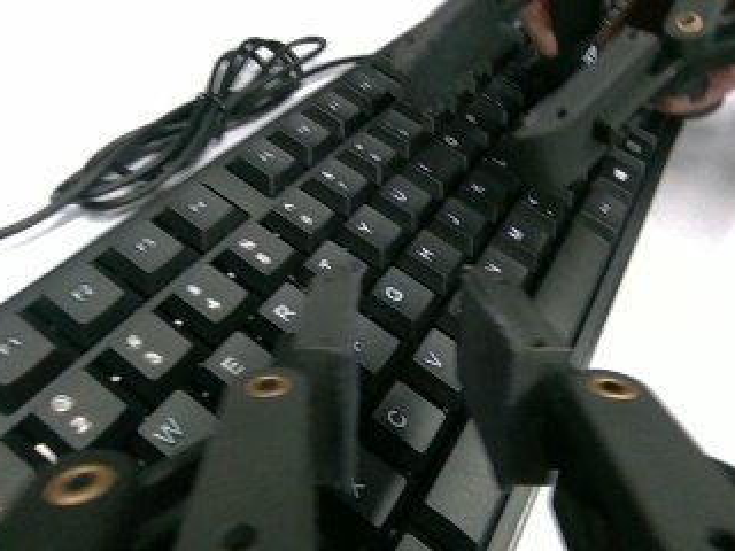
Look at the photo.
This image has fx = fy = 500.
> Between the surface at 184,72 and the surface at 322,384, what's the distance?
0.183 metres
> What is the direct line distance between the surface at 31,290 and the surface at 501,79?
0.190 metres
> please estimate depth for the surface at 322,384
0.074 metres
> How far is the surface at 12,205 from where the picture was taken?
0.153 metres
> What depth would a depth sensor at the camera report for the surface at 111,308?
0.117 metres
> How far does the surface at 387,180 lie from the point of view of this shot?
0.167 metres
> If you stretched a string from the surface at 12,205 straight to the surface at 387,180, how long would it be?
0.119 metres
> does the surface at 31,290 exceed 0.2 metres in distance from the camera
No
